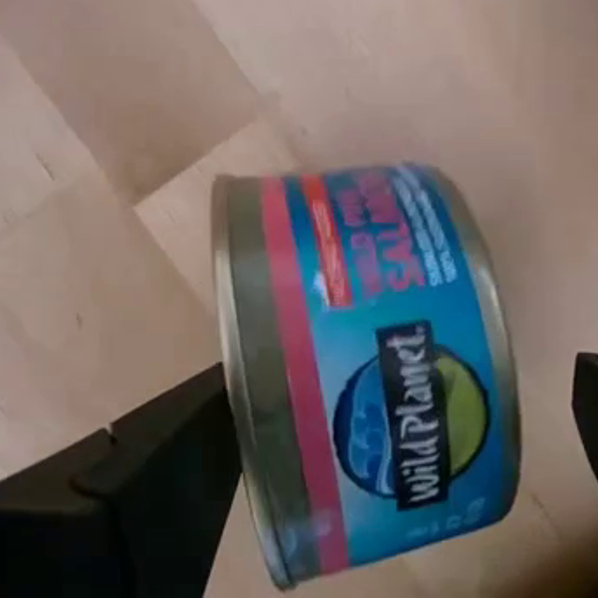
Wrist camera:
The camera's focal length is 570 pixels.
Q: What's the distance to the can at (364,365) from the camera position? Answer in a sentence.
A: The camera is separated from the can at (364,365) by 8.1cm.
Q: gripper to the can at (364,365): go left or go right? Answer in a sentence.
A: To reach the can at (364,365), the hand has to go left.
Q: In the robot's wrist image, does the tool tip move up or down to aim at the can at (364,365)? Answer in a sentence.
A: From the wrist cam's viewpoint, getting the tool on the can at (364,365) means going up.
